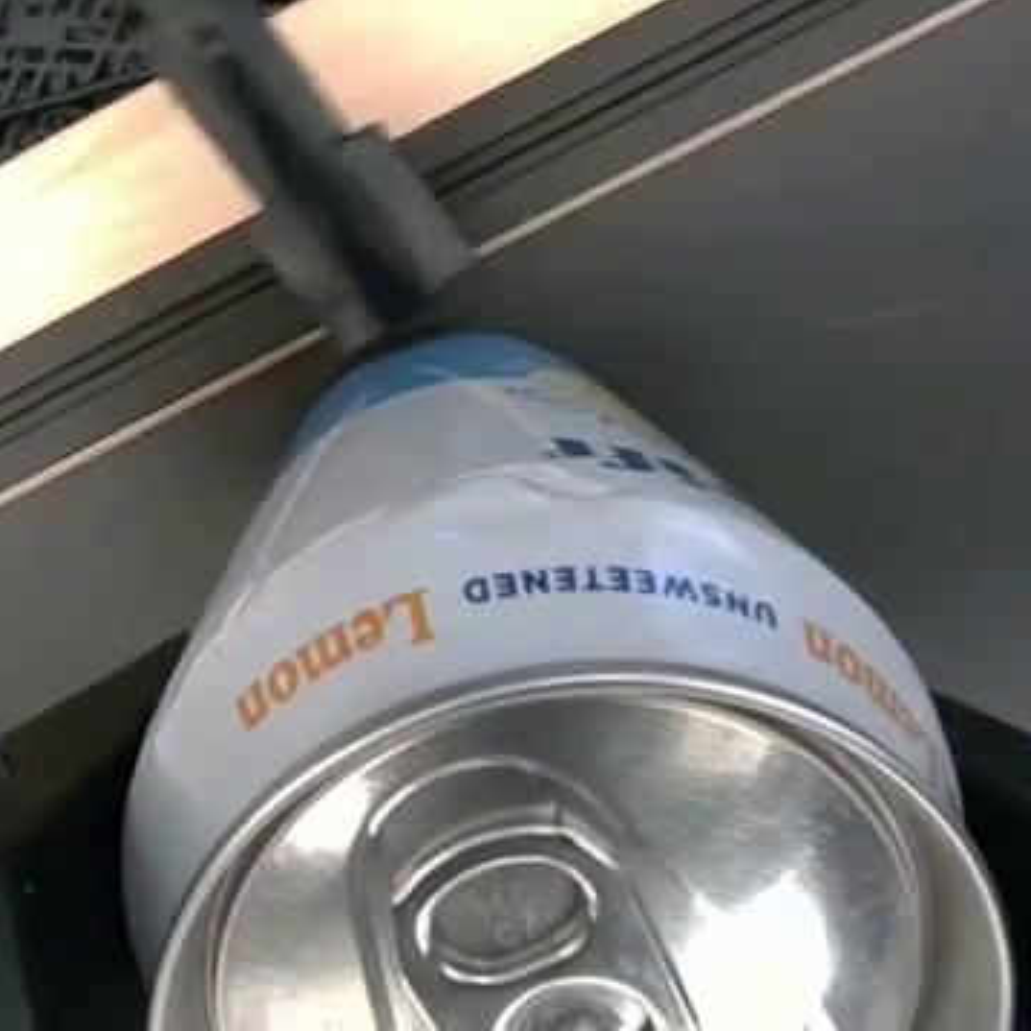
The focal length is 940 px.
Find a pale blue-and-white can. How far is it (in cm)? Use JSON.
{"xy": [557, 747], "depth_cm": 6.2}
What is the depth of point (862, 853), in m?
0.07
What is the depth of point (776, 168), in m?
0.15
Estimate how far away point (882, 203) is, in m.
0.15
